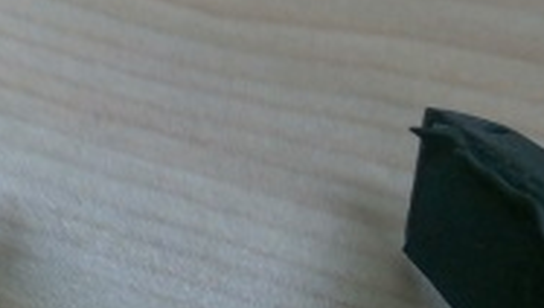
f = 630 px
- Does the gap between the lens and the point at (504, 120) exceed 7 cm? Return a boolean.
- True
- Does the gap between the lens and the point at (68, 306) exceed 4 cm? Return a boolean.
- True
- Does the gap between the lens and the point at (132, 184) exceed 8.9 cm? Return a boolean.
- True
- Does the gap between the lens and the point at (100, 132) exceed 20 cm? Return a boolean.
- False
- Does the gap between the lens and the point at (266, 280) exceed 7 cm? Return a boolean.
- True
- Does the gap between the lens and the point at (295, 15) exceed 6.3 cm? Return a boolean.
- True
